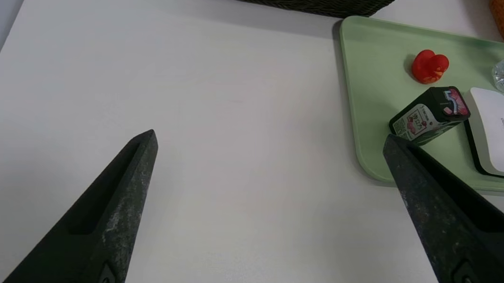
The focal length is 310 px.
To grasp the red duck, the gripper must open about 44 millimeters.
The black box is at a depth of 336 millimeters.
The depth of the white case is 393 millimeters.
